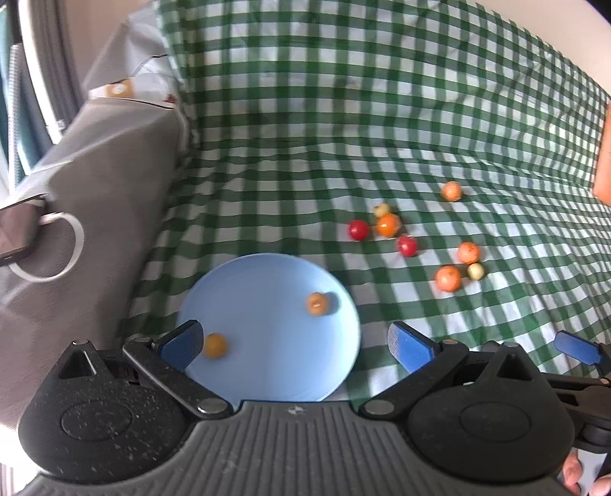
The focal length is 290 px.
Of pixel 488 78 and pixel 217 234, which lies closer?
pixel 217 234

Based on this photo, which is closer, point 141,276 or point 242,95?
point 141,276

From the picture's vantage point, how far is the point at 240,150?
53.4 centimetres

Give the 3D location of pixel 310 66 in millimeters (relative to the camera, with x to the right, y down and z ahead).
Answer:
(26, -374, 476)

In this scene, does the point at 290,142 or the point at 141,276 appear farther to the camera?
the point at 290,142

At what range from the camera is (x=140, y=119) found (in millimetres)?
335

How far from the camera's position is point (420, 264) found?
382mm

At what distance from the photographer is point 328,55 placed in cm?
46.3

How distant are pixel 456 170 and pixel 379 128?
19.6 cm

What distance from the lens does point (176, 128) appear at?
0.402 metres

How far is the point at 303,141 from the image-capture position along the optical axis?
55.5 cm

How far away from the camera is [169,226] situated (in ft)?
1.282

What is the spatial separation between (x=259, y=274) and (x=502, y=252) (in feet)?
1.348

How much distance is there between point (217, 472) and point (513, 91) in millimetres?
855

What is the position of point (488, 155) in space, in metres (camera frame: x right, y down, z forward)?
(0.489, -0.254, 0.577)

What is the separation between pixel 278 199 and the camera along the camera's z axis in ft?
1.473

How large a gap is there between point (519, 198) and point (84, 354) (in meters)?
0.750

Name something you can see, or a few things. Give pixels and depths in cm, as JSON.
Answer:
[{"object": "blue plate", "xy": [267, 366], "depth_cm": 27.4}]
